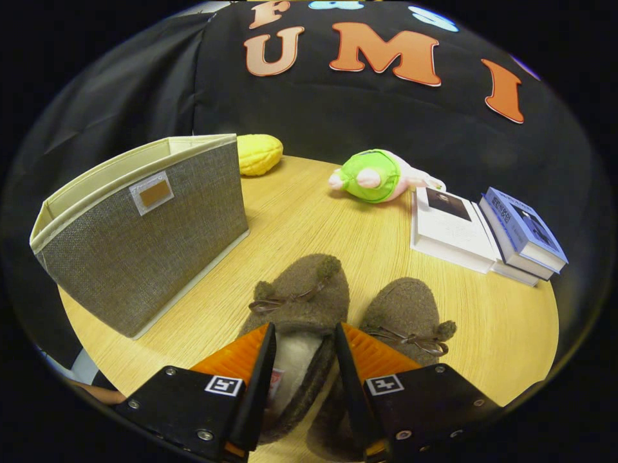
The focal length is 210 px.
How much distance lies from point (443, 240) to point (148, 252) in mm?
391

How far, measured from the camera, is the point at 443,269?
279 millimetres

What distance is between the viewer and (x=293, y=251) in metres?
0.311

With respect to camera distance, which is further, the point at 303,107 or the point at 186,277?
the point at 303,107

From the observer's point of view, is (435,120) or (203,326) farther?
(435,120)

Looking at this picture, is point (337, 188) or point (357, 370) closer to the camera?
point (357, 370)

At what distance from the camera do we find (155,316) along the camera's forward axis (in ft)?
0.610

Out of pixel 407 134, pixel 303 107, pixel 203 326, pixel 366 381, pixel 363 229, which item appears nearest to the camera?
pixel 366 381

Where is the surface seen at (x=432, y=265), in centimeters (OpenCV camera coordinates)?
(19.5, 5.9, 28.8)

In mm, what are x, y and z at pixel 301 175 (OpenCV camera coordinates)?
(-19, -169, 534)

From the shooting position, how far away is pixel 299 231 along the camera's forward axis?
13.80 inches

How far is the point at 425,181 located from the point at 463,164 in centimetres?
34.6

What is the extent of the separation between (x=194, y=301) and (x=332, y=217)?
27.7 cm

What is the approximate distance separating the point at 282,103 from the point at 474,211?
71.7cm

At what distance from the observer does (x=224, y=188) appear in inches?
9.52

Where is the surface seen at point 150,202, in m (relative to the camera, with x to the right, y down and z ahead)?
(-0.143, -0.032, 0.149)

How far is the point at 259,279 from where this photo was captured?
10.28 inches

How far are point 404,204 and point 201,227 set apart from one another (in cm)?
39.1

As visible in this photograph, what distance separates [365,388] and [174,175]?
227 millimetres

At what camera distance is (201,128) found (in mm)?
822

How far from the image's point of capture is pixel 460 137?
449mm

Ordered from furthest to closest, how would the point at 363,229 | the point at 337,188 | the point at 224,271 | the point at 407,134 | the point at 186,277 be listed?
the point at 407,134, the point at 337,188, the point at 363,229, the point at 224,271, the point at 186,277

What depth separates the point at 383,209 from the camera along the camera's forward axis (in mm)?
406
